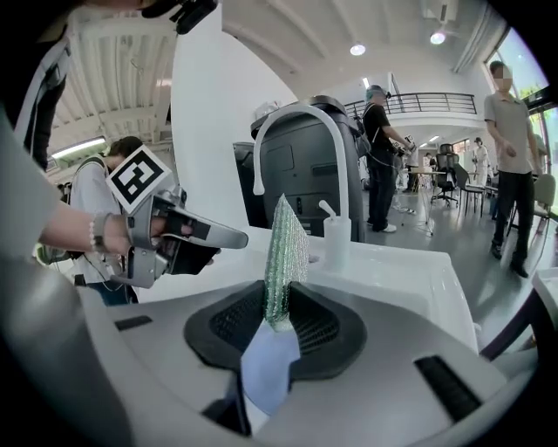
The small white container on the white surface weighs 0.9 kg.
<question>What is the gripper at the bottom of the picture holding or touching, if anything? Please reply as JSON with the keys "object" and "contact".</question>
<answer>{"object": "a pointed, shimmery green and silver item that looks textured", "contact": "appears to be held between the gripper's jaws"}</answer>
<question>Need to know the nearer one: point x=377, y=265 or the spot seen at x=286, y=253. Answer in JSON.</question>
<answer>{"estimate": "spot seen at x=286, y=253"}</answer>
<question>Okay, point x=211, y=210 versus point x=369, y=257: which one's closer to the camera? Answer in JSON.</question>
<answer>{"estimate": "point x=369, y=257"}</answer>
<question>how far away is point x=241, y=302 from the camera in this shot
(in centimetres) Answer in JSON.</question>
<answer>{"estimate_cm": 7.4}</answer>
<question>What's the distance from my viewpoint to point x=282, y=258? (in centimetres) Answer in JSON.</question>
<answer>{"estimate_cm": 11.0}</answer>
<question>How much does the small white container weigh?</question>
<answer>The small white container weighs 0.9 kg.</answer>
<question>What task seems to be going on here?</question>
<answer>Someone seems to be handling objects over a white surface with gripper devices, perhaps to record a demonstration.</answer>
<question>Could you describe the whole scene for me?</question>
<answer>A wide fisheye view shows a bright indoor space with white walls, a ceiling with lights and a balcony with a railing. In front there is a white surface with a white curved tube and a small white container on it, and a dark rounded piece of equipment behind. Several people are around, including one at the left wearing a handheld device with a black-and-white square marker.</answer>
